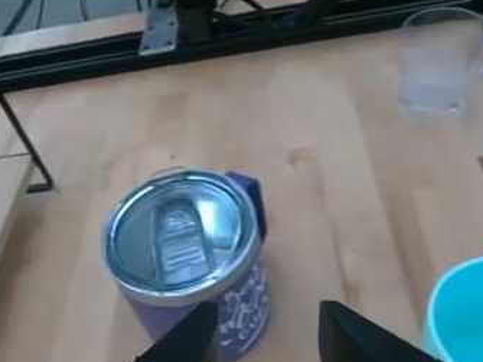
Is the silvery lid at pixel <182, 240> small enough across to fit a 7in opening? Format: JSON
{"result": true}

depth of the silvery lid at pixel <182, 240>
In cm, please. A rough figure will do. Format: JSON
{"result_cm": 29}

